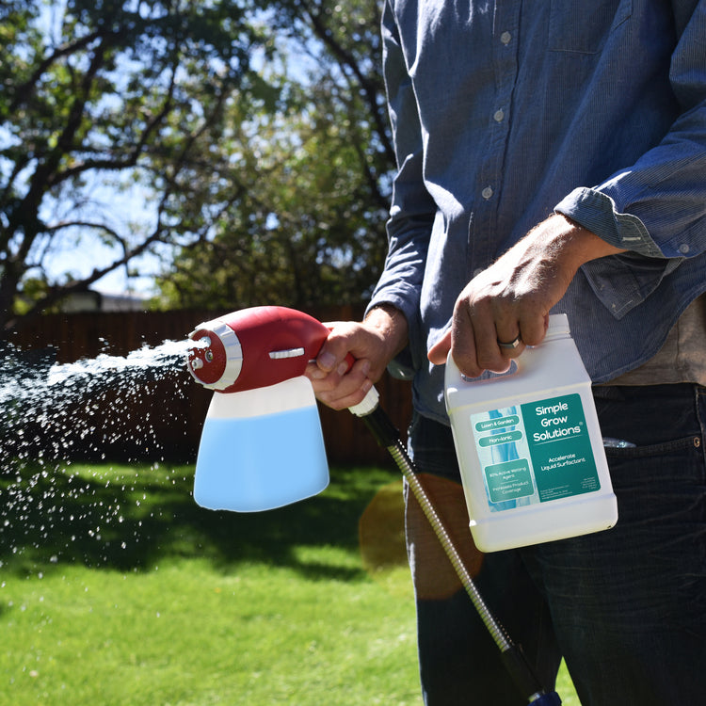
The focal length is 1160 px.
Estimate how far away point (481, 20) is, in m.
1.30
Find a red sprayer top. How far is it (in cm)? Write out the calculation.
Position in the image: (254, 347)
Endpoints: (188, 362), (328, 330)
Size in pixels = √((328 - 188)² + (362 - 330)²) = 144 px
Physical size ≈ 14.4 cm
Depth = focal length × physical size / size in pixels = 1160 × 14.4 / 144 = 116.0 cm
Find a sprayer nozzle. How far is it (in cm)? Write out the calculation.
Position in the image: (215, 355)
Endpoints: (212, 321), (217, 389)
Size in pixels = √((217 - 212)² + (389 - 321)²) = 68 px
Physical size ≈ 6.7 cm
Depth = focal length × physical size / size in pixels = 1160 × 6.7 / 68 = 114.3 cm
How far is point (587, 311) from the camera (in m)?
1.21
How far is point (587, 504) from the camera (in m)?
1.15
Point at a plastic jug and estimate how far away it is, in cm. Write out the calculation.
Position in the image: (531, 448)
Endpoints: (537, 542), (550, 316)
Size in pixels = √((550 - 537)² + (542 - 316)²) = 226 px
Physical size ≈ 22.6 cm
Depth = focal length × physical size / size in pixels = 1160 × 22.6 / 226 = 116.0 cm
